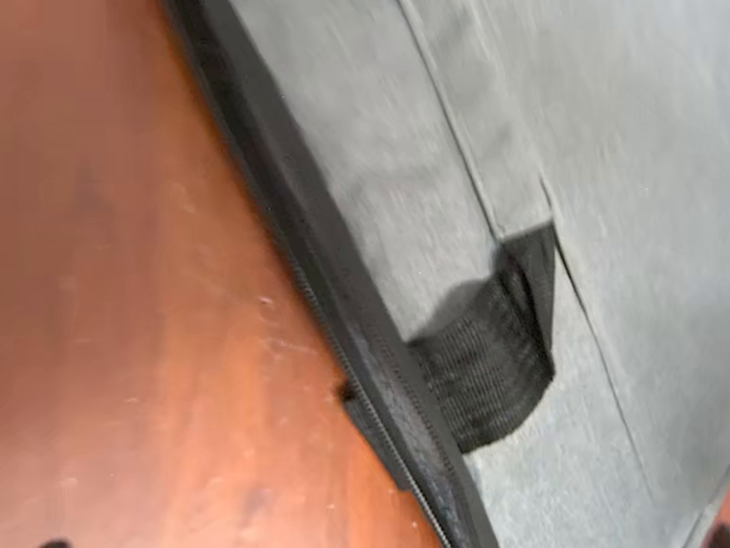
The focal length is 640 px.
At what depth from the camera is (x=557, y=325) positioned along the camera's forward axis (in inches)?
8.87

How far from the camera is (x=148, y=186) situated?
182mm

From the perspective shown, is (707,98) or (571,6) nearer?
(571,6)

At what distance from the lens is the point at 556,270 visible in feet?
0.733

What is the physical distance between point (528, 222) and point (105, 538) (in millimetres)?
150

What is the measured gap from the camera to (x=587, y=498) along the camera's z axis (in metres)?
0.238

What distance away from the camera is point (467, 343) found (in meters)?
0.207

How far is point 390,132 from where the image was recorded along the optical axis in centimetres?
19.2

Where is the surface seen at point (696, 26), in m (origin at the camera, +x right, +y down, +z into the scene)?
(0.152, -0.106, 0.273)

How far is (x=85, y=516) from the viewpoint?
175mm

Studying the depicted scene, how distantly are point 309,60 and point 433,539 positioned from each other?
0.154m

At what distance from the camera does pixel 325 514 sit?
210 mm

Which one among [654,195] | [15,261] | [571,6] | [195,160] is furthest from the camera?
[654,195]

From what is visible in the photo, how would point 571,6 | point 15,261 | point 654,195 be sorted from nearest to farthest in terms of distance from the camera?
point 15,261 < point 571,6 < point 654,195

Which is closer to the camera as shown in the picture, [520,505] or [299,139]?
[299,139]

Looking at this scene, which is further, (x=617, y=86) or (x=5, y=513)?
(x=617, y=86)

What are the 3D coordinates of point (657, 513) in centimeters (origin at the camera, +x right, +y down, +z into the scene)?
(11.5, 8.5, 25.7)

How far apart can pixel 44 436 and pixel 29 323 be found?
0.026m

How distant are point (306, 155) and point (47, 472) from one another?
0.099m

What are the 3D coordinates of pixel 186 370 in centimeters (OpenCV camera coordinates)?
(-4.9, 2.4, 18.8)

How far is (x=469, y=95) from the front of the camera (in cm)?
20.1

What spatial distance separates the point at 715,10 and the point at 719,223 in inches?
3.75

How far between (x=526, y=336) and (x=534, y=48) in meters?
0.093
